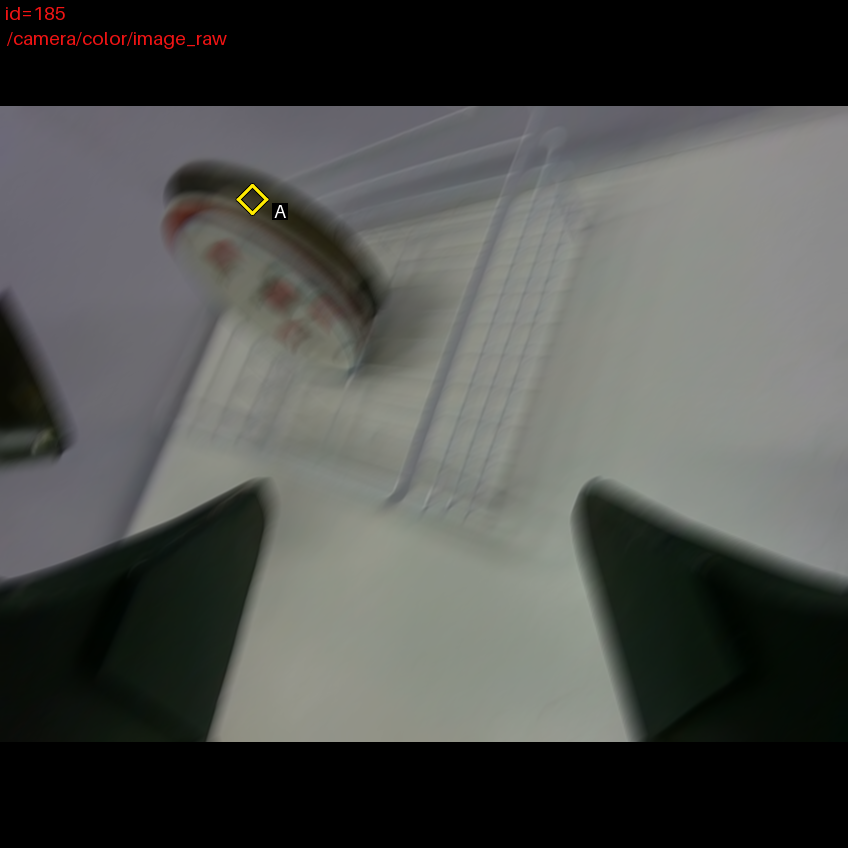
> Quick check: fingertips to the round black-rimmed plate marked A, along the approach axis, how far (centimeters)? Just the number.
32.6
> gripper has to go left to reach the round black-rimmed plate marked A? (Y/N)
Y
